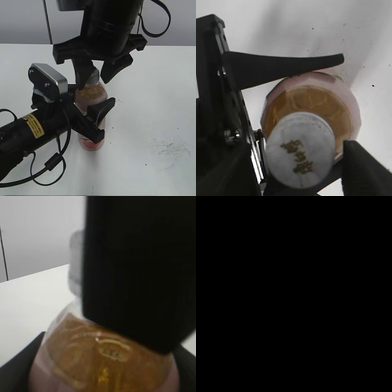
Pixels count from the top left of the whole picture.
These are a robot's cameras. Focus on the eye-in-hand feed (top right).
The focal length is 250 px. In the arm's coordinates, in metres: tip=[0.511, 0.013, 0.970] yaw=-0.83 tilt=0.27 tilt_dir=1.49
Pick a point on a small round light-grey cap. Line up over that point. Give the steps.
Small round light-grey cap: pixel (299, 148)
Going straight down, the gripper lands at: (323, 95)
Error right in the image ≈ 0.006 m (as if seen from straight overhead; perspective puts the point's pixel left of the landing spot)
Error up in the image ≈ 0.019 m (as if seen from straight overhead; perspective puts the point's pixel below the landing spot)
Image right, in the arm's axes = (cos(yaw), sin(yaw)) = (cos(-0.83), sin(-0.83)) = (0.675, -0.738)
Image up, in the arm's axes = (-sin(yaw), cos(yaw)) = (0.738, 0.675)
Move = error right × image right + error up × image up = 0.006 × (0.675, -0.738) + 0.019 × (0.738, 0.675) = (0.018, 0.008) m
New position = tip + move = (0.511, 0.013) + (0.018, 0.008) = (0.529, 0.021) m
Length of the move = √(0.018² + 0.008²) = 0.01970 m
Lined up to begin with (within 0.02 m)? 0.01970 < 0.02, so yes
